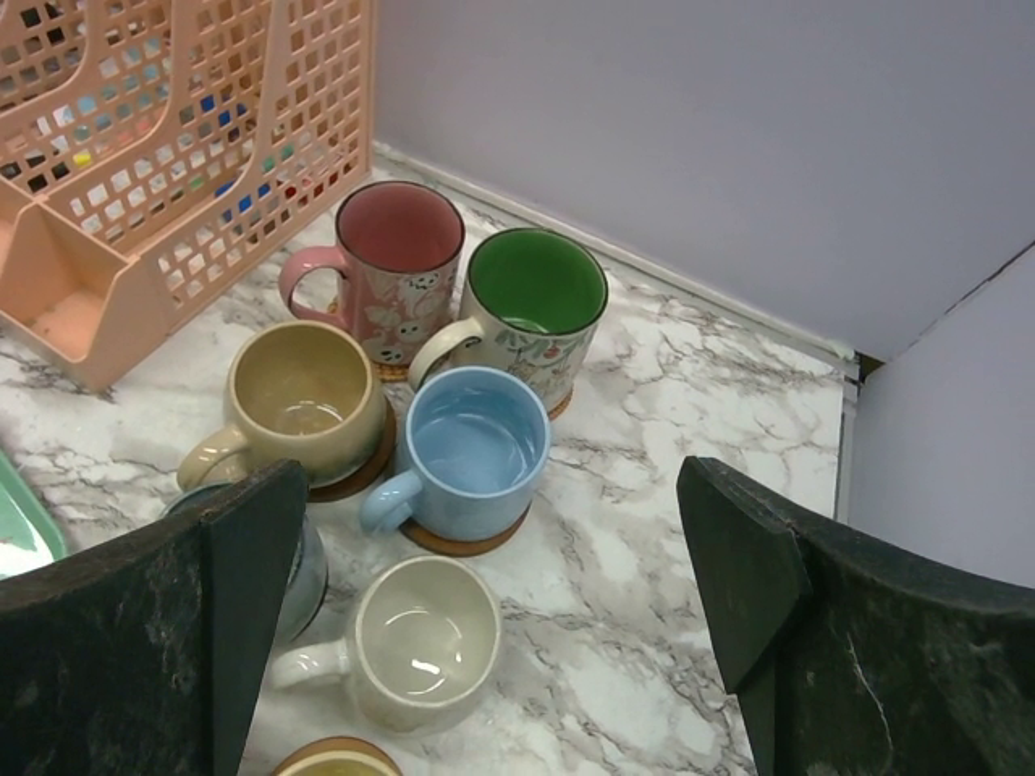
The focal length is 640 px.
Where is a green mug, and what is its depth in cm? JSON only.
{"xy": [534, 303], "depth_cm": 52.8}
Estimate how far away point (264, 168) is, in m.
0.49
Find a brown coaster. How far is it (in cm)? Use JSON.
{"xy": [321, 493], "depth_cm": 44.2}
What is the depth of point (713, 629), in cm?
12.7
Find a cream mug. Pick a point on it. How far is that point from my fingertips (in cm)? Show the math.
Where the fingertips would meet: pixel (491, 469), depth ≈ 14.9 cm
Cream mug: pixel (414, 653), depth ≈ 40.3 cm
Ahead = object depth - fingertip depth = 40.3 - 14.9 = 25.4 cm
Right of the fingertips ≈ -6.0 cm
Down from the fingertips ≈ 14.9 cm
Straight-line distance = sqrt(ahead^2 + right^2 + down^2) = sqrt(25.4^2 + (-6.0)^2 + 14.9^2) = 30.1 cm
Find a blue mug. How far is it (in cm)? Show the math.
Position in the image: (473, 451)
Edge pixels: (432, 533), (508, 374)
Apparent size = sqrt((508 - 432)^2 + (533 - 374)^2) = 176 px
Physical size ≈ 11.9 cm
Depth = focal length * physical size / apparent size = 640 * 11.9 / 176 = 43.3 cm
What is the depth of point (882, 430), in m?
0.60
